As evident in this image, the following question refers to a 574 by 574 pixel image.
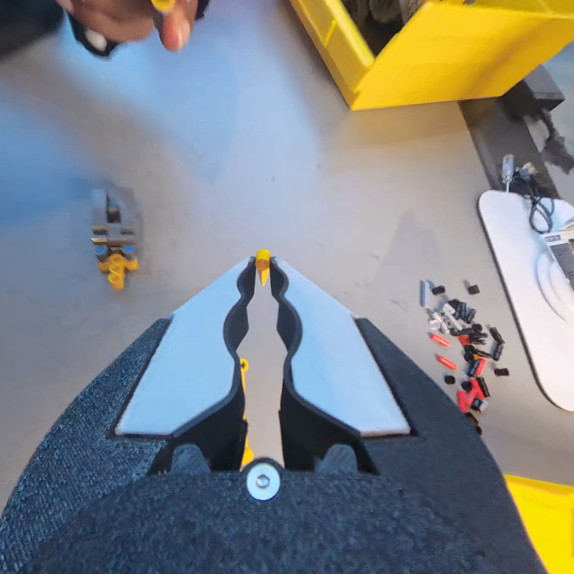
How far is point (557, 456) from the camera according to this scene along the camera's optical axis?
0.261 m

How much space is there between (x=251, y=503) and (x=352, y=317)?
6.2 centimetres

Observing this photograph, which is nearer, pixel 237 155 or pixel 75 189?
pixel 75 189

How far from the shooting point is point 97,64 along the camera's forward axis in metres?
0.233

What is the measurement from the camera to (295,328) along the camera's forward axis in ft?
0.317

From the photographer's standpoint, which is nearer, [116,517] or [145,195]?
[116,517]

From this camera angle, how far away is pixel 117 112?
22.6 cm

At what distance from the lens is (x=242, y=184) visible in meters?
0.243

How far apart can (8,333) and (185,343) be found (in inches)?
5.81

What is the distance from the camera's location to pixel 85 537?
1.67 inches

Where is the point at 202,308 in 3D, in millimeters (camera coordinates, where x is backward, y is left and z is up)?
(-98, 29, -7)

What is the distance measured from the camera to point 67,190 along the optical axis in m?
0.193

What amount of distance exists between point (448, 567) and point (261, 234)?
8.32 inches

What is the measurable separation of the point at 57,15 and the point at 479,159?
0.440m

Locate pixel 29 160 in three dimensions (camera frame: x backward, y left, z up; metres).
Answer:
(-0.190, 0.176, 0.086)

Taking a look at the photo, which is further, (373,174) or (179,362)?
(373,174)

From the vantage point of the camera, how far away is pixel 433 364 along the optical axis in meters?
0.249

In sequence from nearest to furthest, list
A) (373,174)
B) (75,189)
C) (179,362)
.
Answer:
(179,362) → (75,189) → (373,174)

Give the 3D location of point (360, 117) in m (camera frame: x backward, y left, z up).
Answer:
(-0.321, -0.075, 0.180)

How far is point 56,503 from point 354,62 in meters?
0.344

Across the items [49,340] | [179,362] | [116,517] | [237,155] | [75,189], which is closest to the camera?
[116,517]

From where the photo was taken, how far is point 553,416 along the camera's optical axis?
0.274 m

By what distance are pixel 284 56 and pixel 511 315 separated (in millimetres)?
345
